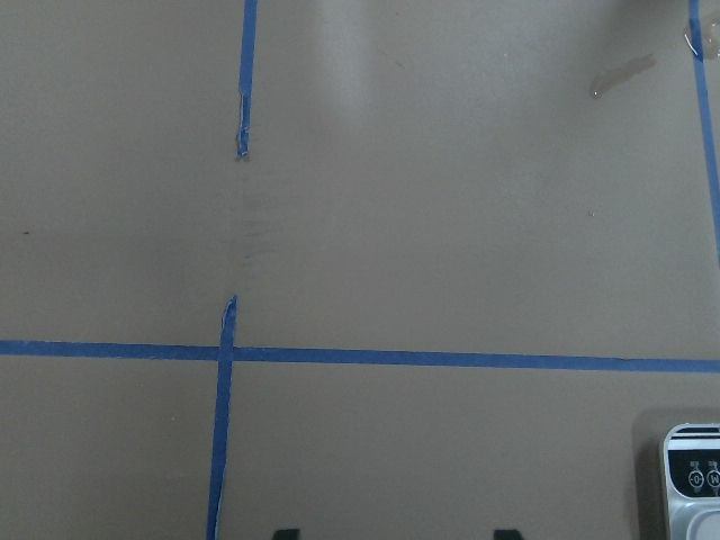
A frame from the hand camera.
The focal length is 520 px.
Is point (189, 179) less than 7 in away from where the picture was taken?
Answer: No
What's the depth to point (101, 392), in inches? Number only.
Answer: 13.9
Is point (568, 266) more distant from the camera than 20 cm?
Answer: Yes
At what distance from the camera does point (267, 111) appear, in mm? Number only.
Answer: 407
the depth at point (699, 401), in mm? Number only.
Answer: 407
